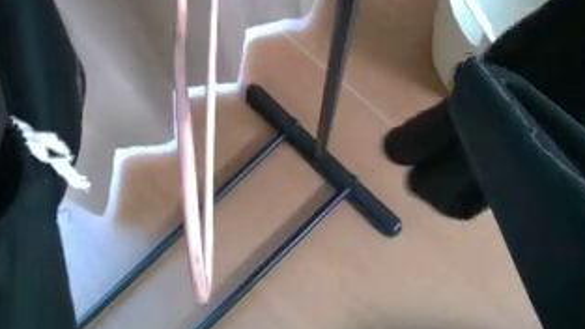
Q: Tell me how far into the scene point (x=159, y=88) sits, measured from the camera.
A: About 109 centimetres.
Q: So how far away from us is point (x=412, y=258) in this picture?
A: About 120 centimetres.
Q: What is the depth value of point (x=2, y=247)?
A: About 33 centimetres.
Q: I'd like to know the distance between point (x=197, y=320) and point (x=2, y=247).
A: About 87 centimetres.
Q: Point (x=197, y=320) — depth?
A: About 116 centimetres.
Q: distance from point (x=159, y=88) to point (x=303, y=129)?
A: About 30 centimetres.
